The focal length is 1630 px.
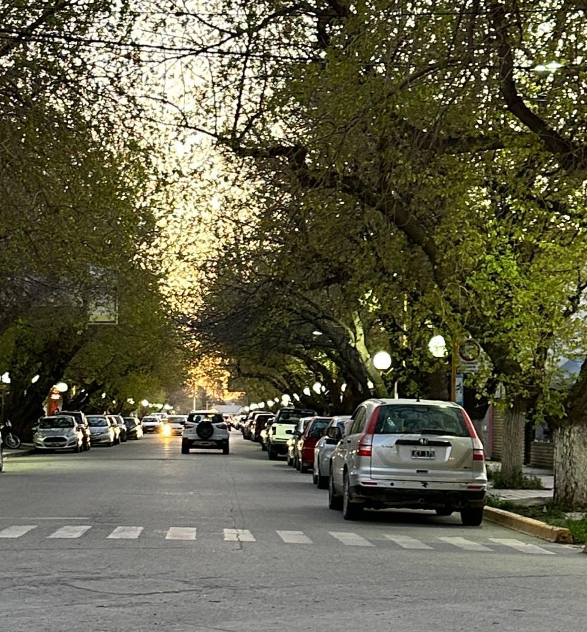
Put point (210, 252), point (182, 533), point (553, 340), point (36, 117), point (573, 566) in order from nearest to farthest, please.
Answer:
point (573, 566)
point (182, 533)
point (36, 117)
point (553, 340)
point (210, 252)

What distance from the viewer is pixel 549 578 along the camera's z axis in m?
15.7

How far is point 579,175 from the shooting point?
69.7ft

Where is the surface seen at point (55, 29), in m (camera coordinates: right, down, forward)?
(-3.73, -4.51, 25.41)

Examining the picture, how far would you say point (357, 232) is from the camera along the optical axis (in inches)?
1352

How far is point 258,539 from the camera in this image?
65.5ft

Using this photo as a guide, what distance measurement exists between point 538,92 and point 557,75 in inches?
115

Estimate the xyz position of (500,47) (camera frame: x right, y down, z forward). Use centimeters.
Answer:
(233, -303, 1857)

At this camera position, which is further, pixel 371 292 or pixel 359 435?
pixel 371 292

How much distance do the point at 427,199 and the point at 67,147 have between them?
6791 mm

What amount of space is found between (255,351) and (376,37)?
53.5 meters

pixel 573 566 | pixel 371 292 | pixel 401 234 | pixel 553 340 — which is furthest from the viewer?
pixel 371 292

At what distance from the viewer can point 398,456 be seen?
2423cm

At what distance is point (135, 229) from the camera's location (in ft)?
110

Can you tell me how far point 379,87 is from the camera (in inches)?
676

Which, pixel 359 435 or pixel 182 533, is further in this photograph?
pixel 359 435

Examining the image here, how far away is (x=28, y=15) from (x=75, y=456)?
39.5 m

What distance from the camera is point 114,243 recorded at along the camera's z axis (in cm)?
3218

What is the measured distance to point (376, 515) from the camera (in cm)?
2690

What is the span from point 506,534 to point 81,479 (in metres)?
17.3

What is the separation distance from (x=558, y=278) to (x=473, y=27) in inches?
419

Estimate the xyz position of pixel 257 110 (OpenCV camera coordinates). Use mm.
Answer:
(-547, -3162, 25143)

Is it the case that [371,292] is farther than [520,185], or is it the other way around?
[371,292]
